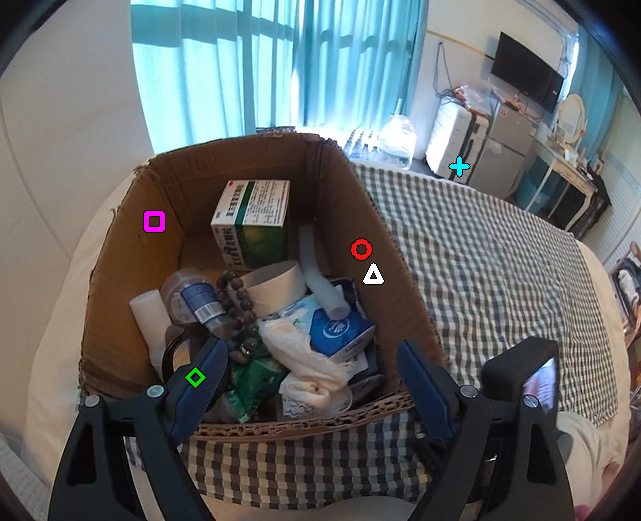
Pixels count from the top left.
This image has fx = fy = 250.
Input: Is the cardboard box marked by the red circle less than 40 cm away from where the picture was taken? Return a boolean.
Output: True
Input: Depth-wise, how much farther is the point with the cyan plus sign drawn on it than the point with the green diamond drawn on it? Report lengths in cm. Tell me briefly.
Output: I'd say 132.2 cm.
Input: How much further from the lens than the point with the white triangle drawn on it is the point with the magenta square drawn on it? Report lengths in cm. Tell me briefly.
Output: Around 3.6 cm, I think.
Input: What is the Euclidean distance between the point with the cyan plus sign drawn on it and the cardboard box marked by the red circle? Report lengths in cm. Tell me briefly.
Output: Just about 172.7 cm.
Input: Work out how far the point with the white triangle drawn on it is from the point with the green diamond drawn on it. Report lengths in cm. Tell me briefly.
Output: I'd say 15.7 cm.
